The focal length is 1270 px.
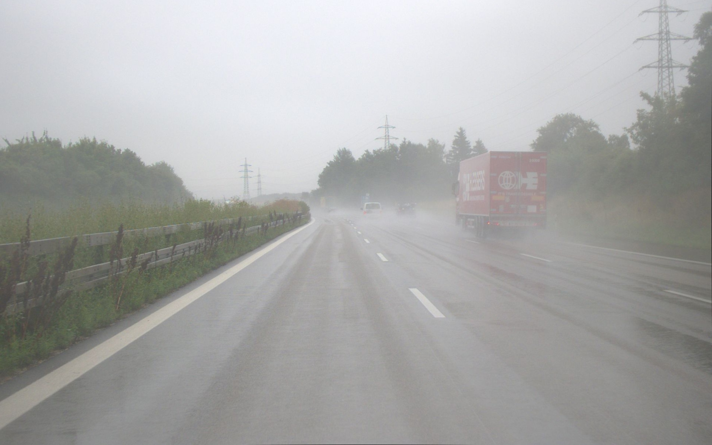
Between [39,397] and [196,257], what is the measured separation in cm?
1534

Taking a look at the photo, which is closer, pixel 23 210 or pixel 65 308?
pixel 65 308

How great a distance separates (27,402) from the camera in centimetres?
989

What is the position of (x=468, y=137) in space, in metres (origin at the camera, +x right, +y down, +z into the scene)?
(5.12, -3.55, 56.43)

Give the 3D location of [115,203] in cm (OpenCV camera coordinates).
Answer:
(-408, -24, 2174)

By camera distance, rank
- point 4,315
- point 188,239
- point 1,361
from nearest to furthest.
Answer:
point 1,361
point 4,315
point 188,239

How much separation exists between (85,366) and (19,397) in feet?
6.27

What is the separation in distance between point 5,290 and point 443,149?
44.8 m

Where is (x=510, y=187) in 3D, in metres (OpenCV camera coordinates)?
(6.94, -1.34, 56.20)

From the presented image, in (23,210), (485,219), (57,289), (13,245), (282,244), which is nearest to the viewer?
(57,289)

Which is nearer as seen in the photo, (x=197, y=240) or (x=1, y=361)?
(x=1, y=361)

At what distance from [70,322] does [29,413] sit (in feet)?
17.8

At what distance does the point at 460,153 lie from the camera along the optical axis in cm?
5658

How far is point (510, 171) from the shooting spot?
184ft

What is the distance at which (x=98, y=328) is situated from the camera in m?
15.1

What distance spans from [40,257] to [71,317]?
2.67ft

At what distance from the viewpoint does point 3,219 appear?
50.4 ft

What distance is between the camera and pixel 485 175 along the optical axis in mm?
56406

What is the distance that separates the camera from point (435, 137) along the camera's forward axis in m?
56.5

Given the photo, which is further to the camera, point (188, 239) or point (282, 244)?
point (282, 244)

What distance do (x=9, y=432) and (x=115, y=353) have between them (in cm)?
453

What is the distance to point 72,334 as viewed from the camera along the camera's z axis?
13.7 meters

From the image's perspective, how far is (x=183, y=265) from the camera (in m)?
25.3
